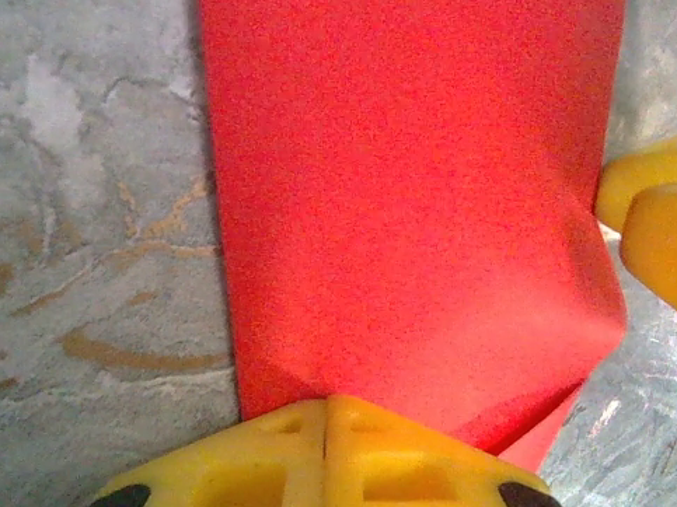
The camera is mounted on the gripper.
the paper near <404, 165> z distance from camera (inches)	3
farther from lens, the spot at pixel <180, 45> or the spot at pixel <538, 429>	spot at pixel <538, 429>
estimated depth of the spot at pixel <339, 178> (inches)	3
